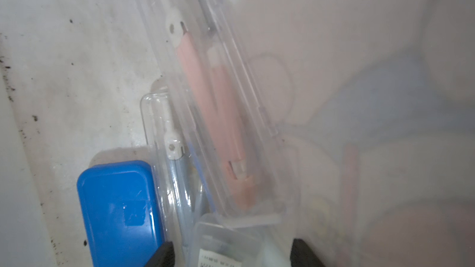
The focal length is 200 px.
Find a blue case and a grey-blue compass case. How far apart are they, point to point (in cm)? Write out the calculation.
Blue case: at (117, 213), depth ≈ 13.7 cm
Grey-blue compass case: at (171, 164), depth ≈ 13.4 cm
Gap in the image plane ≈ 4.9 cm
Depth gap = 13.7 − 13.4 = 0.3 cm
Straight-line distance = √(gap in the image plane² + depth gap²) = √(4.9² + 0.3²) = 4.9 cm
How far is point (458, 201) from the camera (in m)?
0.07
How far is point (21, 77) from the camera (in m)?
0.14
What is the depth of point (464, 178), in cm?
7.0
